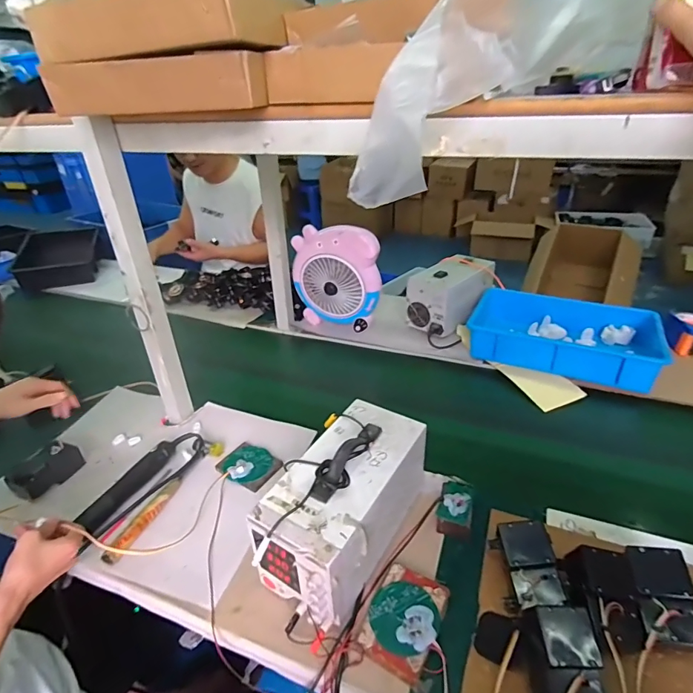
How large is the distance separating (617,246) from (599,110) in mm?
1781

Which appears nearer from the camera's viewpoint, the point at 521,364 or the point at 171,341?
the point at 171,341

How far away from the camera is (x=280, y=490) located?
1.768 ft

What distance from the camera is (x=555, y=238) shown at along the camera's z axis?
2.032m

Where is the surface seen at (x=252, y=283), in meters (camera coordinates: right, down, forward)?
(-0.294, -0.199, 1.324)

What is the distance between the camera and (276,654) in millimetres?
525

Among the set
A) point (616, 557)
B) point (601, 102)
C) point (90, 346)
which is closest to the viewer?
point (601, 102)

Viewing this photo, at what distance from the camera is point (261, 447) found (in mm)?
805

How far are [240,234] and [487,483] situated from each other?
132.8 centimetres

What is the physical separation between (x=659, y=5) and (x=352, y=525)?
611 millimetres

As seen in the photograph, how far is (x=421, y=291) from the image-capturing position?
110.7 cm

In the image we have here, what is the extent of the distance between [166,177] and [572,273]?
1.864 meters

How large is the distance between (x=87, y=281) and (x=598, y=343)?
1616 mm

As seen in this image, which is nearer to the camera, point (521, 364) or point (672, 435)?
point (672, 435)

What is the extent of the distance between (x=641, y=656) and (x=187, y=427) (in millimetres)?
770

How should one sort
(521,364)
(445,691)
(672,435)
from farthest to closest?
1. (521,364)
2. (672,435)
3. (445,691)

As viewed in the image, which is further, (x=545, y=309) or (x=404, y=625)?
(x=545, y=309)

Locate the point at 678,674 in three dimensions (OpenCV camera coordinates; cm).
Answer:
(37.4, 37.0, 47.5)

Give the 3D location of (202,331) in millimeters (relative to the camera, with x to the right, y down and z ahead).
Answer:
(-420, -44, 1230)

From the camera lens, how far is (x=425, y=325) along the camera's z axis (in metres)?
1.109

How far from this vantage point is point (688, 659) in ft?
1.576

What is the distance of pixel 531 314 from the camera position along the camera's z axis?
1.092 meters

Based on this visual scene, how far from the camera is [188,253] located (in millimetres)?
1480
